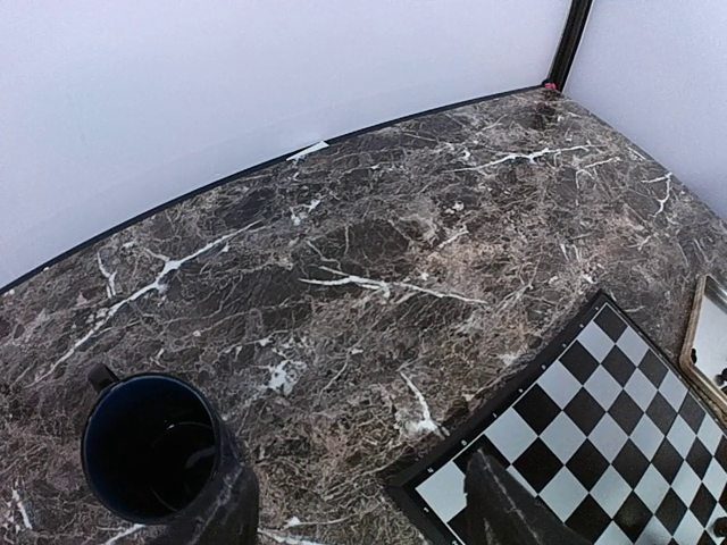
Input: Okay, how far behind the surface at [63, 530] does the surface at [316, 24] sit? Roughly is fine. Answer in a sentence.
Output: The surface at [316, 24] is 178 mm farther back.
Input: Okay, how far behind the surface at [147, 408] does the surface at [588, 400] sit? Roughly is fine. Answer in a sentence.
Output: The surface at [588, 400] is 43 mm farther back.
Input: Okay, how far behind the surface at [131, 61] does the surface at [610, 292] sit? Roughly is fine. Answer in a sentence.
Output: The surface at [610, 292] is 61 mm farther back.
Input: Please estimate how far the surface at [316, 24] lies from the surface at [332, 273]. Roughly is fine. Answer in a sentence.
Output: My estimate is 282 mm.
Input: how far apart the surface at [610, 292] and the surface at [147, 408]
Roughly is fine. Answer in a sentence.
Output: It comes to 437 mm.
Input: the depth at the surface at [332, 273]? Roughly is fine. Tell me briefly.
Output: Looks like 358 mm.
